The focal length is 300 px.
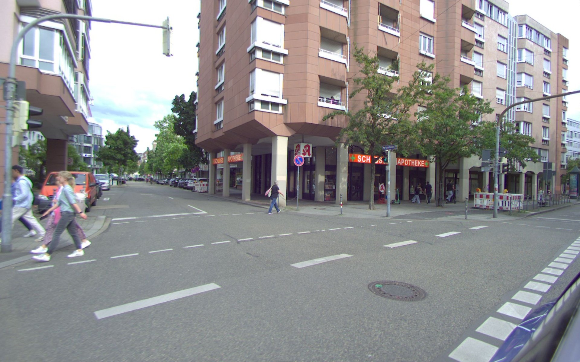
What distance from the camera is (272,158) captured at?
18732 millimetres

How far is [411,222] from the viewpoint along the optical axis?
12.5m

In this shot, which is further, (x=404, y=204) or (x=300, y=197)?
(x=300, y=197)

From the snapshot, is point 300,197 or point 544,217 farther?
point 300,197

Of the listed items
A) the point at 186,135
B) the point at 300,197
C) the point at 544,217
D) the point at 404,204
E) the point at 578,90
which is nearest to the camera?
the point at 578,90

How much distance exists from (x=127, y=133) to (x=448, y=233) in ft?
172

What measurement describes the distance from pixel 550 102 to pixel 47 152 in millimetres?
54045

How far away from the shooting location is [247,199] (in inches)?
893

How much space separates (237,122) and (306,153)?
201 inches

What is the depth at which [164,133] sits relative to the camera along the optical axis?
57.1m

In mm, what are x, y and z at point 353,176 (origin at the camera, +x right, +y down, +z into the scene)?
(5648, -128, 25099)

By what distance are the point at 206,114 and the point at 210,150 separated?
4.78m

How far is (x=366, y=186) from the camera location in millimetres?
25472

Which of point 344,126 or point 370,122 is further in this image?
point 344,126

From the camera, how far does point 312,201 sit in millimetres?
21766

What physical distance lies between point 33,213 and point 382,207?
17061 millimetres

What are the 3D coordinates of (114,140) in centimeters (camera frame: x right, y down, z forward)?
(-2891, -603, 5065)

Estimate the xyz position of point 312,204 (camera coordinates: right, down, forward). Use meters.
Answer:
(1.72, 1.69, 19.77)

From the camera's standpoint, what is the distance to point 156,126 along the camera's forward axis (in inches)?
2256

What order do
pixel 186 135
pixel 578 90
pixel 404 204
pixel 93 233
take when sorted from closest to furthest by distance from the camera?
pixel 93 233 → pixel 578 90 → pixel 404 204 → pixel 186 135

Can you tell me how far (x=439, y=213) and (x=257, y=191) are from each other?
21.3 meters

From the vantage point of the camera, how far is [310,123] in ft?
60.1

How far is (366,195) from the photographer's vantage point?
25467 millimetres
